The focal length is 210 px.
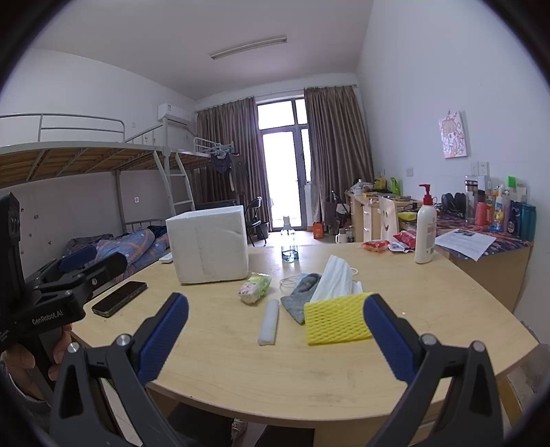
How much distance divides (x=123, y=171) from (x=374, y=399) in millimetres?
3208

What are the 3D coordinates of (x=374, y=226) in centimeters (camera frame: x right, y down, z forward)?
(84.4, -6.9, 166.0)

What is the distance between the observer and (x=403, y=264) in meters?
0.46

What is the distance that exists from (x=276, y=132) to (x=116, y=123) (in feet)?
9.46

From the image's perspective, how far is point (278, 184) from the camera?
13.124 feet

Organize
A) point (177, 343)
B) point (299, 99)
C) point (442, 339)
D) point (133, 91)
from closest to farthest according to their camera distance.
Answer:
point (442, 339)
point (177, 343)
point (133, 91)
point (299, 99)

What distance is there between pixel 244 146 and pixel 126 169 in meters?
2.24

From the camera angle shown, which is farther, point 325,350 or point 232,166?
point 232,166

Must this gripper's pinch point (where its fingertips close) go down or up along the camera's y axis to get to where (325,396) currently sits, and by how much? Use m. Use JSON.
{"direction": "down", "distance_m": 0.135}

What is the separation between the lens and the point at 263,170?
3851 mm

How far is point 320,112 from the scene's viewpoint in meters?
3.33

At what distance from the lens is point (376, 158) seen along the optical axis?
3026 millimetres

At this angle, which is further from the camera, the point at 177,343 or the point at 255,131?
the point at 255,131

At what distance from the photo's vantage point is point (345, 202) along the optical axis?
3428 mm

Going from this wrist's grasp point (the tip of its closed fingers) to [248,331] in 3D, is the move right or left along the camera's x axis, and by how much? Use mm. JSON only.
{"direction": "left", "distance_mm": 43}

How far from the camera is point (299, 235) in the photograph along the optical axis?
3706 mm

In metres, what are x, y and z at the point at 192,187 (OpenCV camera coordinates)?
(-1.653, -0.933, 3.898)

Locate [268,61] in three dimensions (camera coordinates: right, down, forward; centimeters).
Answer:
(-12.0, -288.9, 263.9)

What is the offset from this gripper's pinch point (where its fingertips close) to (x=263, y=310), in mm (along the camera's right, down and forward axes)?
(-22, 98, 227)

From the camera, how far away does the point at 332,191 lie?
3.31 meters

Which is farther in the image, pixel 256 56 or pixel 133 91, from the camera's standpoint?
pixel 256 56

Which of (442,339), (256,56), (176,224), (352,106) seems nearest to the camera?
(442,339)

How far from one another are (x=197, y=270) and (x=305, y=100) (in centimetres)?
390.9

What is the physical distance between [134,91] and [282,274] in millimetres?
3588

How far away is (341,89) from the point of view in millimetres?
3128

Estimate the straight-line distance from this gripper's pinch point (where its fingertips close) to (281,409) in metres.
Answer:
0.14

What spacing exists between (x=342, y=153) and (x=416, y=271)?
3.49 metres
